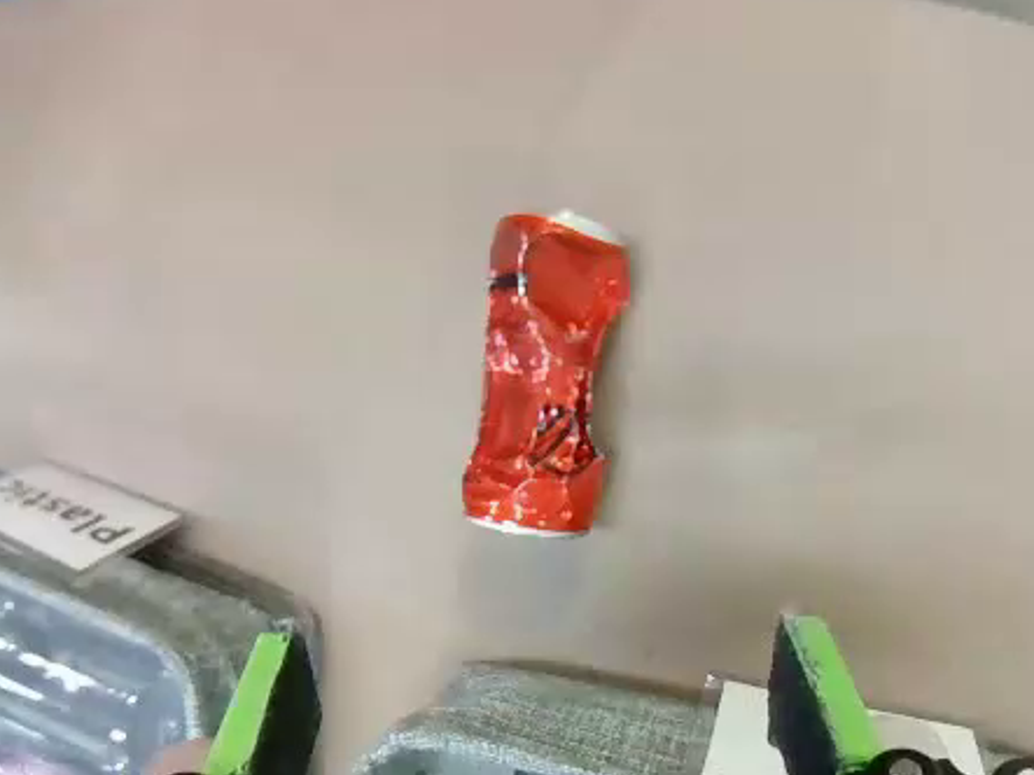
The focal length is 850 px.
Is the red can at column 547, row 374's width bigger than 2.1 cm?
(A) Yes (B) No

A

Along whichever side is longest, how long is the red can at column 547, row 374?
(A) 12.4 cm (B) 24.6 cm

A

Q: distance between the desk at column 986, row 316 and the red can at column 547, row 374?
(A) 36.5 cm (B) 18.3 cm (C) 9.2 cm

B

